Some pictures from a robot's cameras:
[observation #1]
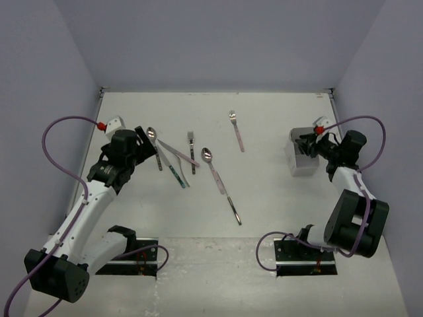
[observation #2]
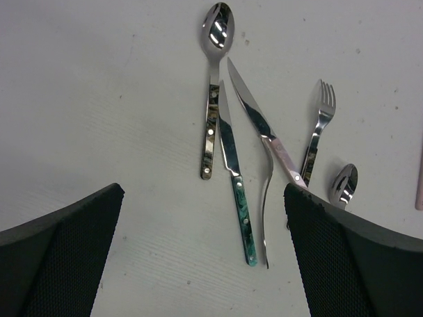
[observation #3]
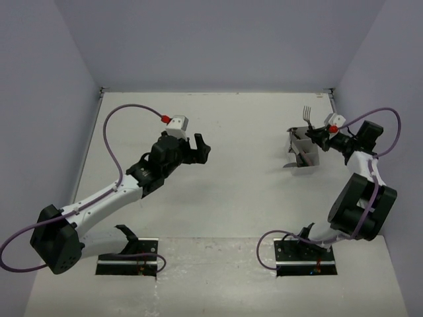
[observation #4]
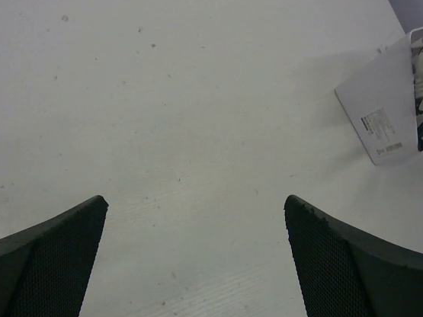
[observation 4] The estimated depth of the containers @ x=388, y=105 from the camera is forty-one centimetres.
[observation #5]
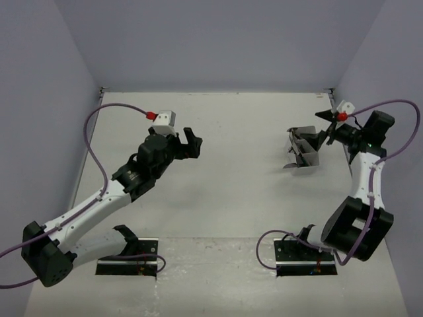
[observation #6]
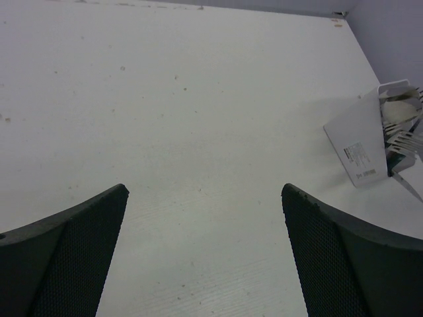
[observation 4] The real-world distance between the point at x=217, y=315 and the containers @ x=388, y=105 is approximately thirty-five centimetres.
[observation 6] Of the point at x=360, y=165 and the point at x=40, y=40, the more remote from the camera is the point at x=360, y=165.
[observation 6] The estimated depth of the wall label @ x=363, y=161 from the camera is forty-seven centimetres.
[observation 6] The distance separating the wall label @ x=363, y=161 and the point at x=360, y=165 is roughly one centimetre.
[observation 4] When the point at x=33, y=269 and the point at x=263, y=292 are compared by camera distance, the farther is the point at x=263, y=292.
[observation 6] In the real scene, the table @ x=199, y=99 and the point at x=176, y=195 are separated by eighteen centimetres, point to point.
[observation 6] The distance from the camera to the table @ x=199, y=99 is forty-five centimetres.
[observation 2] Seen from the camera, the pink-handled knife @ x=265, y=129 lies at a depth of thirty-five centimetres.
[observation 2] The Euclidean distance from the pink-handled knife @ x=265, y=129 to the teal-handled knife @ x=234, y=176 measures eight centimetres.
